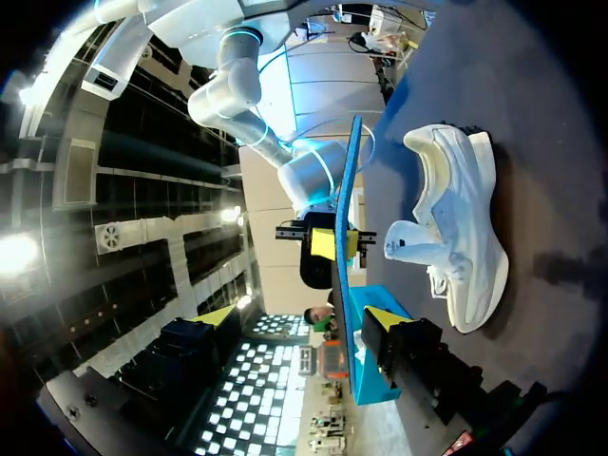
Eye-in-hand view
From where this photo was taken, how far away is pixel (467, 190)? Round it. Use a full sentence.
The estimated depth of pixel (467, 190) from the camera is 17 centimetres.
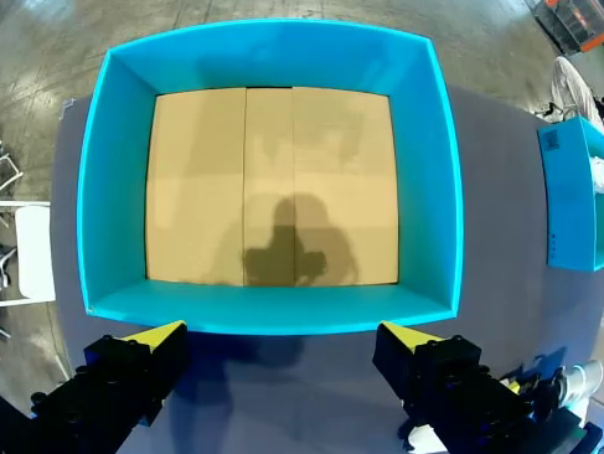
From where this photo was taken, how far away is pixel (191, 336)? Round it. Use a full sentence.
The estimated depth of pixel (191, 336) from the camera is 33 centimetres.
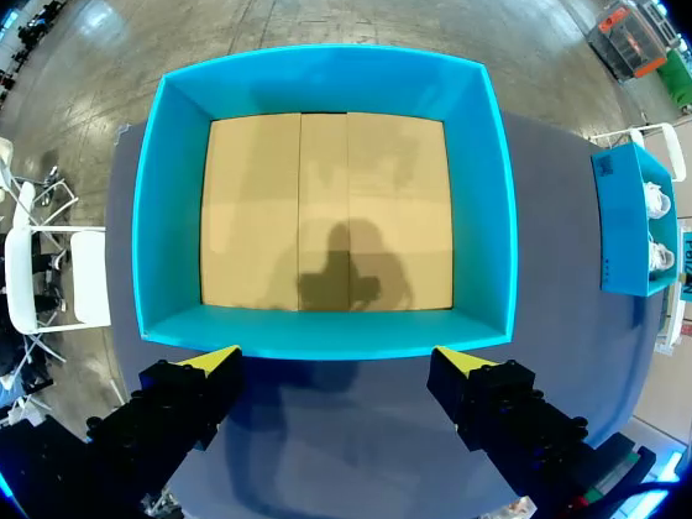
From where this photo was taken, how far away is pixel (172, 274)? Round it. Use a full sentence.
The estimated depth of pixel (172, 274) from the camera is 26 centimetres.
